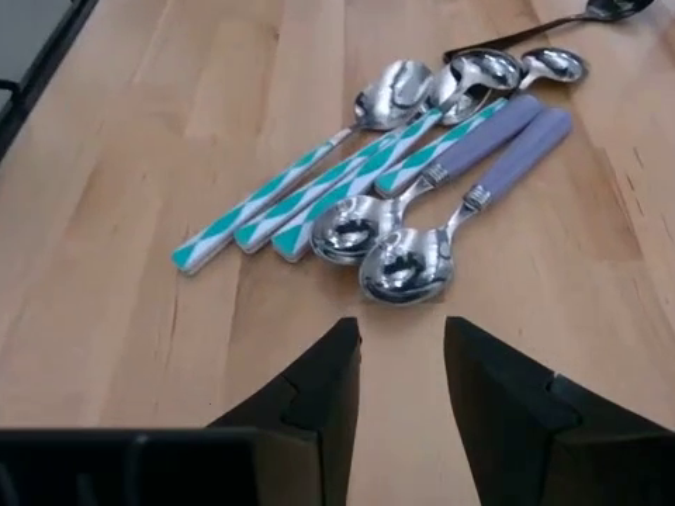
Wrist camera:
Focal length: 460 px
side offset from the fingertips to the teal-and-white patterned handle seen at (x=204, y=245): 8.5 cm to the left
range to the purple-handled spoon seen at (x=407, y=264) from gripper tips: 8.2 cm
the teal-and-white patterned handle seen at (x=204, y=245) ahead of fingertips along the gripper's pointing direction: 10.2 cm
